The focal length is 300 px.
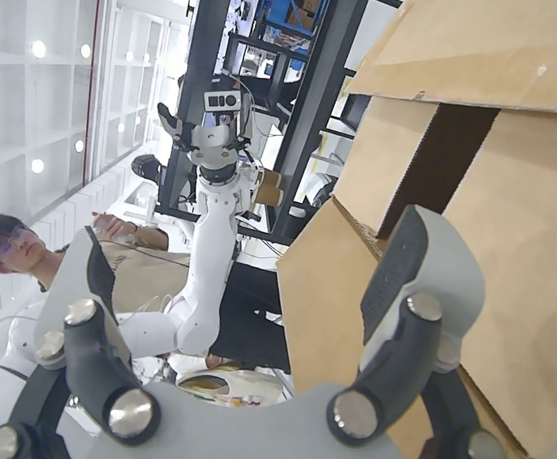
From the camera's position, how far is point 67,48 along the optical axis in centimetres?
402.4

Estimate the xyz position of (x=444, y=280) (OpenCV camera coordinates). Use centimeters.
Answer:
(4.1, 1.3, 7.9)

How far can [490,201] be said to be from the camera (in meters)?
0.151

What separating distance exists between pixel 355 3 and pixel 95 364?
77.0 centimetres

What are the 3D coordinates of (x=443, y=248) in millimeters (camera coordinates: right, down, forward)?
(43, 5, 82)

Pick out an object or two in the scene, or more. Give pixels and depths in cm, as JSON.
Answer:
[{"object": "box", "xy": [541, 253], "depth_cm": 12.6}]

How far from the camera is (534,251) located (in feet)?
0.421

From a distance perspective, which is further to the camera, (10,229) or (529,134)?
(10,229)

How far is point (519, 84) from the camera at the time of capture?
13.5 cm

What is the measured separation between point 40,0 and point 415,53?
5325 mm

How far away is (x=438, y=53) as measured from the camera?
20.0 cm

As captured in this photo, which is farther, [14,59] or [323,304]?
[14,59]

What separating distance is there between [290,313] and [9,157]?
514.6 cm

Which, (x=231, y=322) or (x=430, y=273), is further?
(x=231, y=322)

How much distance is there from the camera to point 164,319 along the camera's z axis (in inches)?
24.65

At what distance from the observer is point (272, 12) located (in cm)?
254.4

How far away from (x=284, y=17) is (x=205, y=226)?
281.7cm

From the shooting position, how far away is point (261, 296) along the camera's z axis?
107.1 cm
